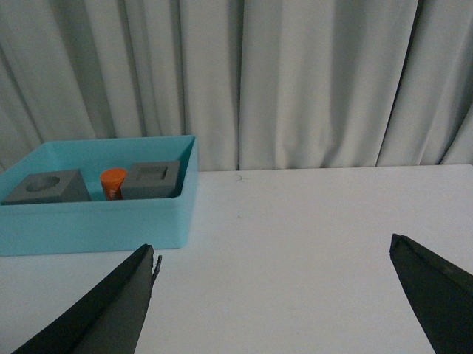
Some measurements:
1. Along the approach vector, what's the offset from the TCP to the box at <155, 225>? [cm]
27.1 cm
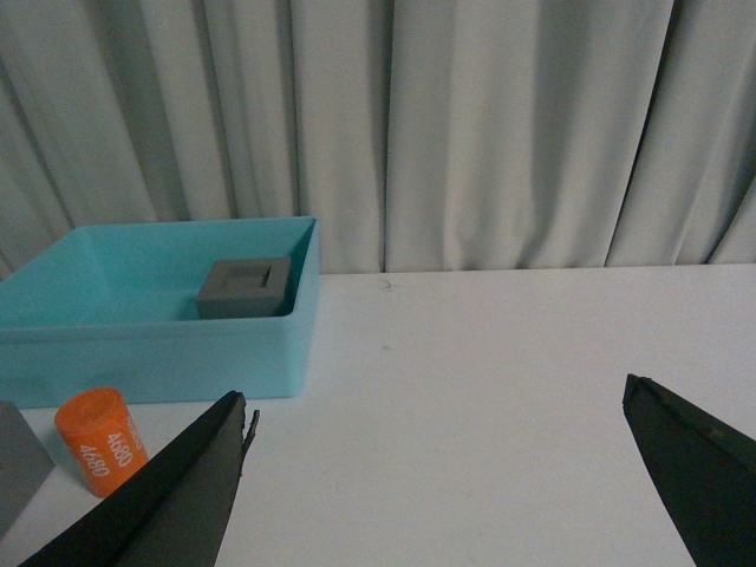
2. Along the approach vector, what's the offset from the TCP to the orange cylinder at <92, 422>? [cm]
17.5 cm
